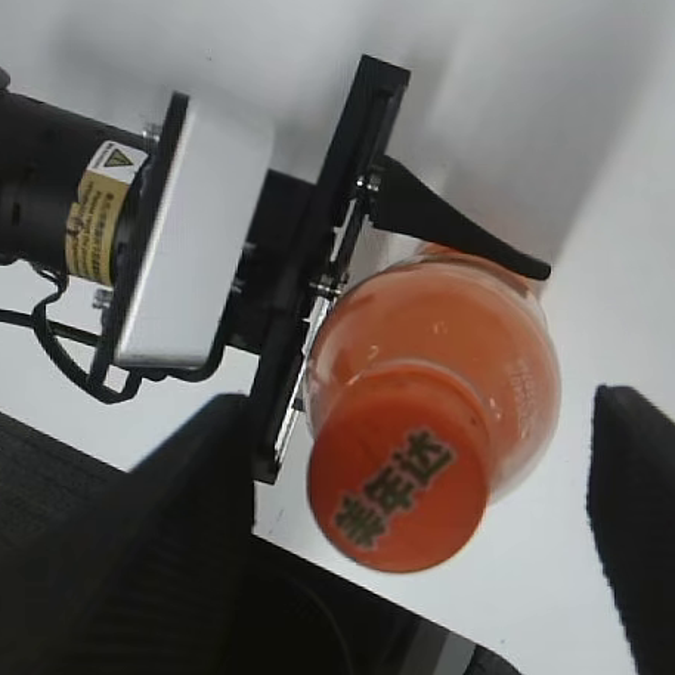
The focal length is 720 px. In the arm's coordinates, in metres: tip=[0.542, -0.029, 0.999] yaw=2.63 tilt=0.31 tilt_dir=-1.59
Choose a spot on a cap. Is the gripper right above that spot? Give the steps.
Cap: at (399, 483)
Spot straight below the gripper: (423, 445)
Gap right in the picture ≈ -0.003 m
Gap up in the picture ≈ -0.003 m
Picture right, in the arm's axes = (cos(yaw), sin(yaw)) = (cos(2.63), sin(2.63)) = (-0.872, 0.490)
Picture up, in the arm's axes = (-sin(yaw), cos(yaw)) = (-0.490, -0.872)
Move = gap right × picture right + gap up × picture up = -0.003 × (-0.872, 0.490) + (-0.003) × (-0.490, -0.872) = (0.004, 0.001) m
Goal = tip + move = (0.542, -0.029) + (0.004, 0.001) = (0.546, -0.028) m
Length of the move = √(0.004² + 0.001²) = 0.004 m
Lined up (within 0.02 m)? 0.004 < 0.02, so yes
